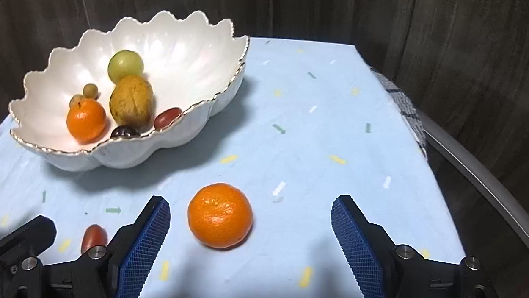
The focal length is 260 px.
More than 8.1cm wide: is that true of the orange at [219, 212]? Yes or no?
No

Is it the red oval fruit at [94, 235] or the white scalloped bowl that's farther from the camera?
Looks like the white scalloped bowl.

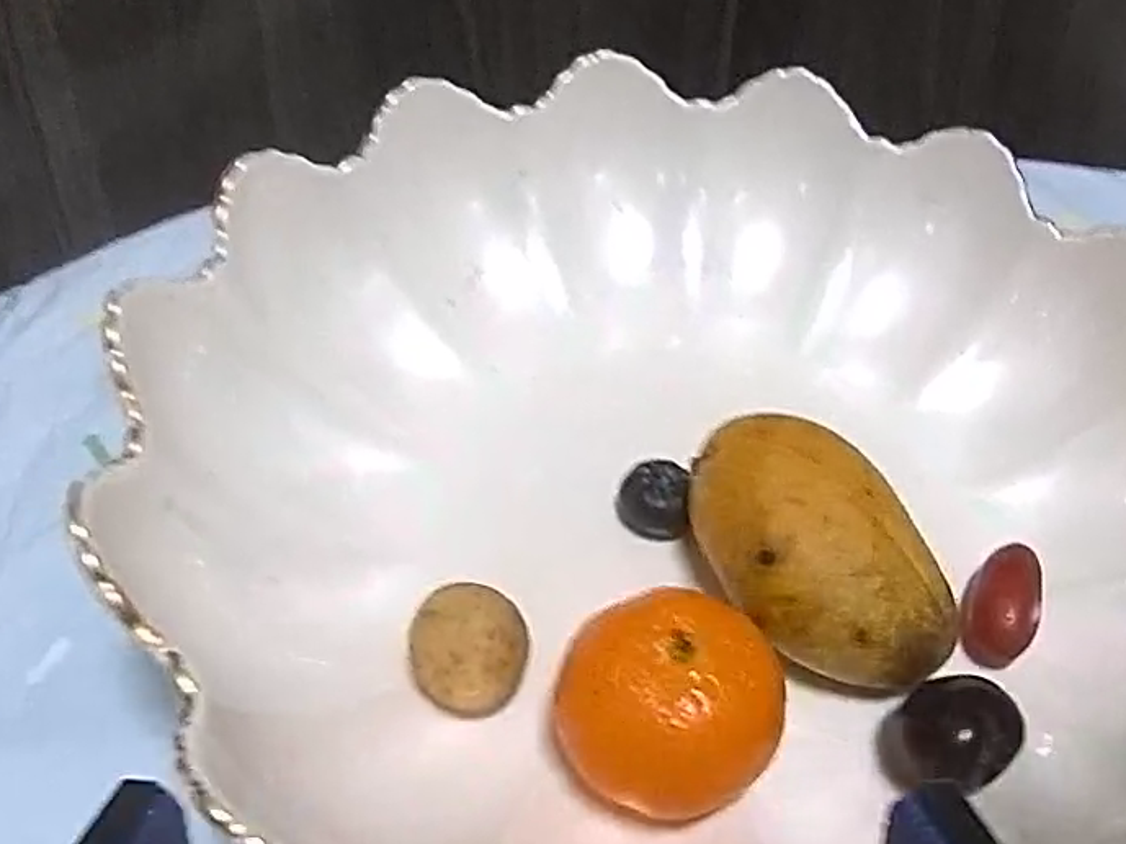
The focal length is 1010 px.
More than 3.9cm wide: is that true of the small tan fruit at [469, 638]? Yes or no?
No

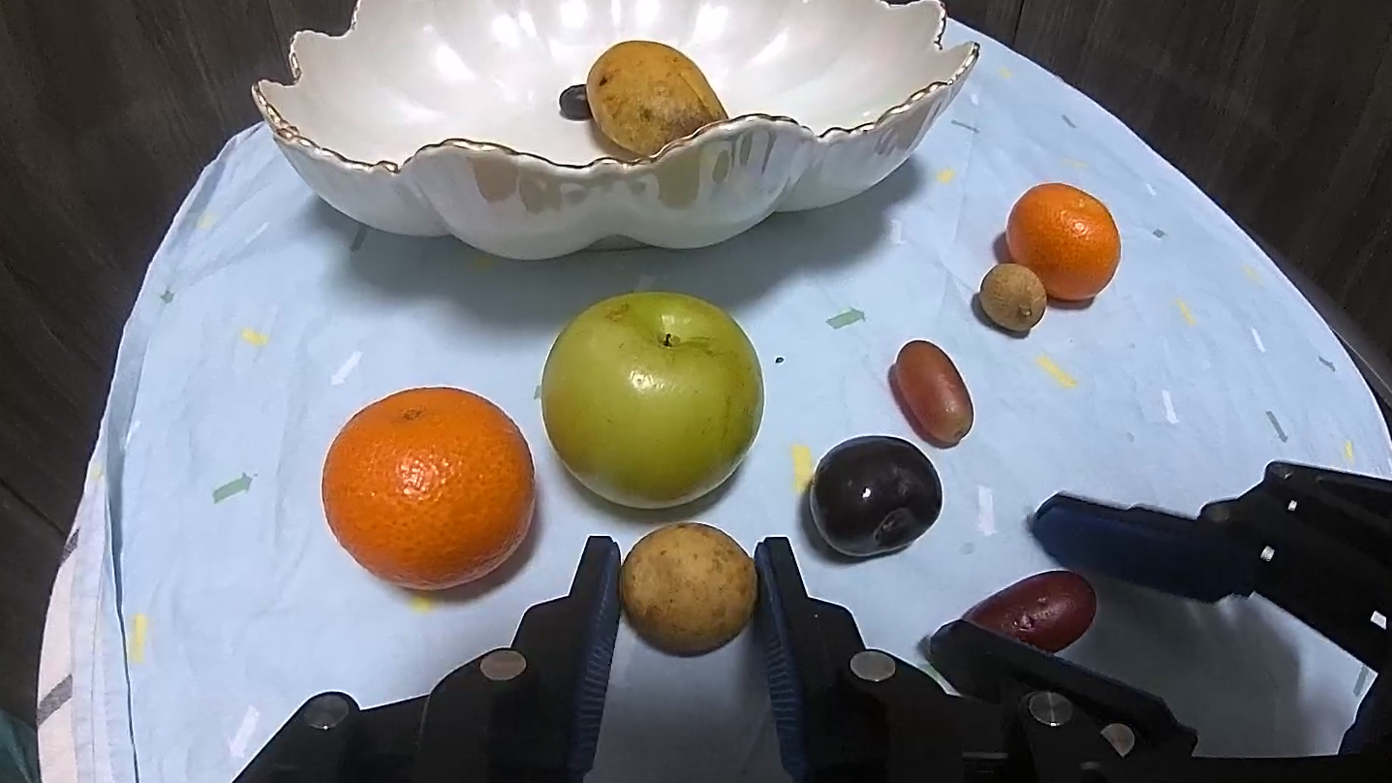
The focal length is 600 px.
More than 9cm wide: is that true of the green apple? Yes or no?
No

